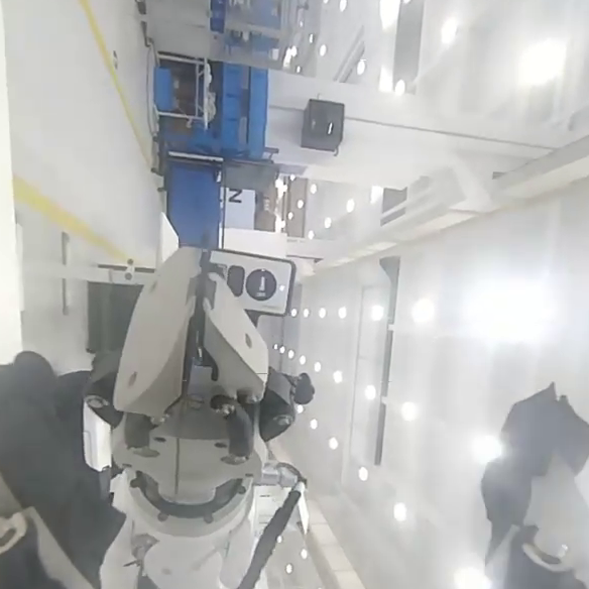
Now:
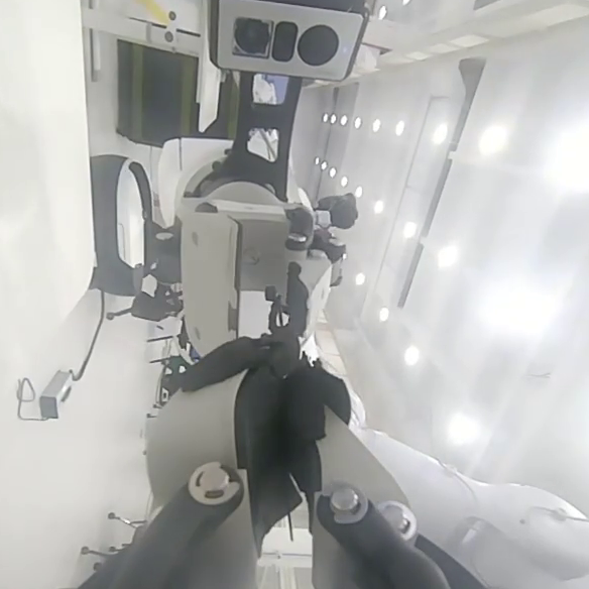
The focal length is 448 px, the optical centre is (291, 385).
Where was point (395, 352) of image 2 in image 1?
[383, 511]
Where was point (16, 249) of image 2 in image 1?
out of view
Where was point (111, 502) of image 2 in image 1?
out of view
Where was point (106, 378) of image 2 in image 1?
out of view
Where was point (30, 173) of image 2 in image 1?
out of view
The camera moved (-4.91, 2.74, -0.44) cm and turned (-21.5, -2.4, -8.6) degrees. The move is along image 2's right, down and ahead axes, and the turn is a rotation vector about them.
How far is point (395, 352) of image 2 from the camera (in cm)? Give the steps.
Match in image 1: (383, 511)
Lens distortion: small
Corrected for the turn = (383, 511) rotated by (21.5, 2.4, 8.6) degrees = (392, 354)
Parallax in x = 392 − 395 = -3 px, too small to triangulate
Depth ≈ 613.7 cm
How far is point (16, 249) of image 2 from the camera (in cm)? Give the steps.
Match in image 1: out of view, so can't triangulate
Depth ≈ 37.2 cm
